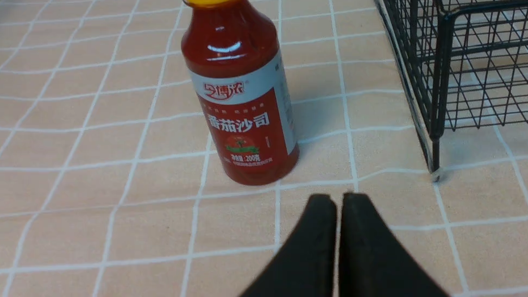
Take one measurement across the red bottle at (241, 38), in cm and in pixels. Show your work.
Physical size ≈ 4.9 cm
Opposite edges: (184, 59), (275, 27)
Size in pixels = √((275 - 184)² + (59 - 27)²) = 96 px
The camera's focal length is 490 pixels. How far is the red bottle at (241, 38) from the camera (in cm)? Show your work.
Distance from the camera = focal length · physical size / size in pixels = 490 · 4.9 / 96 = 25.0 cm
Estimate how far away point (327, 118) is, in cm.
34.4
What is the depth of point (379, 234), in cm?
9.4
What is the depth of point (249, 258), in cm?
26.8
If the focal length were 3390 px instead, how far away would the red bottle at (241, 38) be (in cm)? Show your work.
Distance from the camera = focal length · physical size / size in pixels = 3390 · 4.9 / 96 = 173.0 cm
